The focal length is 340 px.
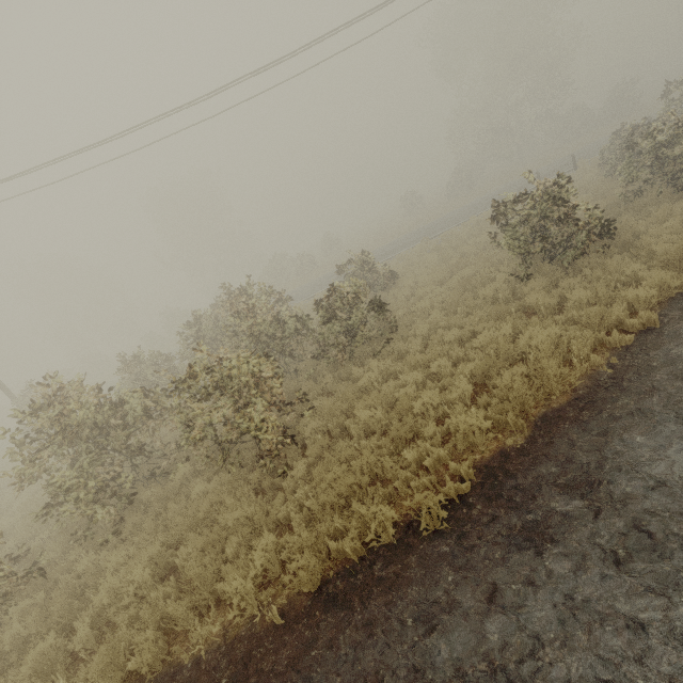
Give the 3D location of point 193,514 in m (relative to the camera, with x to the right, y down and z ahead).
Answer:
(-2.92, 3.43, 6.75)

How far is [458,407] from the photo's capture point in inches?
249

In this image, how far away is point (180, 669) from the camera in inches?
183

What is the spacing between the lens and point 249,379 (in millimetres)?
7242

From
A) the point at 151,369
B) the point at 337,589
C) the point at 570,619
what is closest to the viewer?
the point at 570,619

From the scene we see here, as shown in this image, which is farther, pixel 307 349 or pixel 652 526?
pixel 307 349

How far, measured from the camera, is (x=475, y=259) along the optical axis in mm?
13516

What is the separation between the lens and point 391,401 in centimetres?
794

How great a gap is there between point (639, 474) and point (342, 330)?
7.31m

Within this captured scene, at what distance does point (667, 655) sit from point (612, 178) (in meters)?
18.8

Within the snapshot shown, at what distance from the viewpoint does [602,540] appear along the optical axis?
3.89m

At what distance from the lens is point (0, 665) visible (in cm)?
578

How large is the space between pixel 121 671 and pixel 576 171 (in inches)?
1091

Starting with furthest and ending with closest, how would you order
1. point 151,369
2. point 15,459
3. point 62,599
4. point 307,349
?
1. point 151,369
2. point 307,349
3. point 15,459
4. point 62,599

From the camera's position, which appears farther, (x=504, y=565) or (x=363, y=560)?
(x=363, y=560)

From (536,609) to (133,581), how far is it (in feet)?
20.5

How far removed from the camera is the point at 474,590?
3.99 meters

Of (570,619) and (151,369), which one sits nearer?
(570,619)

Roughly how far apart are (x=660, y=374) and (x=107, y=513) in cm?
1093

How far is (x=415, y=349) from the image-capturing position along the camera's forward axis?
9.40m
